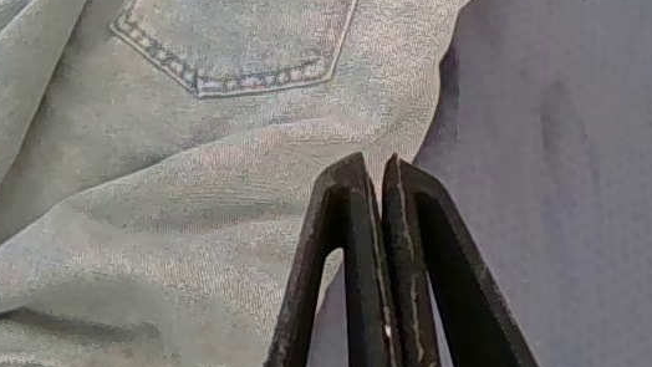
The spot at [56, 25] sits 41 cm from the camera.
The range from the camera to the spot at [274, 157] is 36 cm.
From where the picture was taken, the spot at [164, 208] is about 36 cm away.
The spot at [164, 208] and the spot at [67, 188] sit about 8 cm from each other.
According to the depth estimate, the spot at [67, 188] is 41 cm from the camera.
